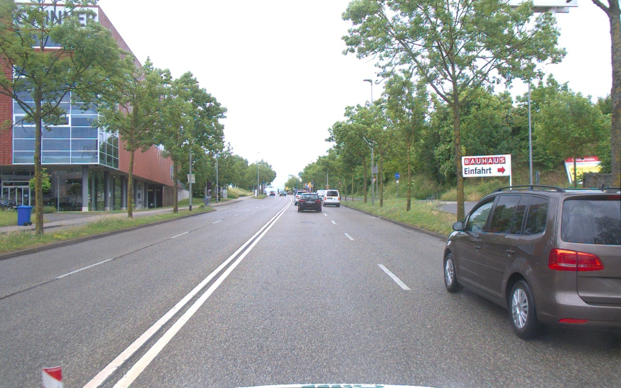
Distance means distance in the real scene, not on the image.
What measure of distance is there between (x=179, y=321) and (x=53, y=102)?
16.0m

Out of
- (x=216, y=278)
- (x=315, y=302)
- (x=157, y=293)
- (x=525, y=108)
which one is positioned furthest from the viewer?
(x=525, y=108)

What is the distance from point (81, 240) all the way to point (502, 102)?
1777 inches

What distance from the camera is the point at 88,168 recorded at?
1874 inches

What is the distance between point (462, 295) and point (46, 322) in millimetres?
5749

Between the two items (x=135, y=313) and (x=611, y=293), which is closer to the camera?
(x=611, y=293)

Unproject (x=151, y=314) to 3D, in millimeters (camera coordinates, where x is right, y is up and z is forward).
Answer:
(-2090, -1502, 6639)

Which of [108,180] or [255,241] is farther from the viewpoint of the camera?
[108,180]

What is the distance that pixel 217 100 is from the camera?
127 ft

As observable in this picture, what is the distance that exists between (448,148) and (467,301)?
48.8 meters

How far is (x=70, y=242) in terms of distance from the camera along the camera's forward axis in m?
18.0

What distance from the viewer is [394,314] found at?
22.1 feet

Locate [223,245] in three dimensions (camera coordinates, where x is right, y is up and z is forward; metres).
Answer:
(-2.72, -1.55, 15.41)

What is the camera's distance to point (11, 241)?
1643 centimetres

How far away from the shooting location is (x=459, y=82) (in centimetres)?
1872

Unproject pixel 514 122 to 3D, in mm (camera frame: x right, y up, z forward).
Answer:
(18915, 6266, 49768)

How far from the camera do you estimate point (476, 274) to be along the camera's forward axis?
23.7ft

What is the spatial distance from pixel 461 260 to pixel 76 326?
17.7 feet

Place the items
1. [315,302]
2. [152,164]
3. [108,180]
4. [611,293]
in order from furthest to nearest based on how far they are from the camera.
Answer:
[152,164] → [108,180] → [315,302] → [611,293]

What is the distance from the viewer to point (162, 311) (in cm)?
680

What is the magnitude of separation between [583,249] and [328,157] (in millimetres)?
71635

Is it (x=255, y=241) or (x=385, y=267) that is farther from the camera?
(x=255, y=241)

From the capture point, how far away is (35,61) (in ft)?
52.5
